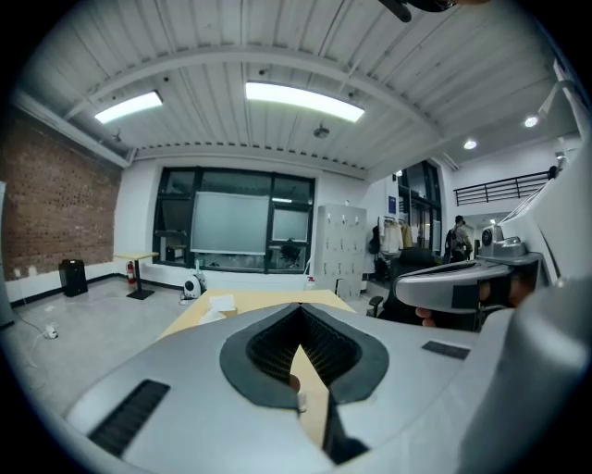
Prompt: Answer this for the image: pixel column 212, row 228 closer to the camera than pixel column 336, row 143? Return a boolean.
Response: False

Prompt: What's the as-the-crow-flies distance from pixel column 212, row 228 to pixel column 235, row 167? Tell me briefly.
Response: Straight line: 135 cm.

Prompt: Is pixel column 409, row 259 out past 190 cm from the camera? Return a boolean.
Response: False

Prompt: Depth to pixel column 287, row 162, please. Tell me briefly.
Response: About 248 cm from the camera.

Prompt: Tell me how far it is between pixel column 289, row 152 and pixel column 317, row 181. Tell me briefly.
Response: Around 83 cm.

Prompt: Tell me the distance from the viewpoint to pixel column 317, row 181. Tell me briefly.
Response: It's 283 cm away.

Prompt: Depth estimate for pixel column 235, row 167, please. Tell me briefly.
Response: Pixel column 235, row 167 sits about 259 cm away.

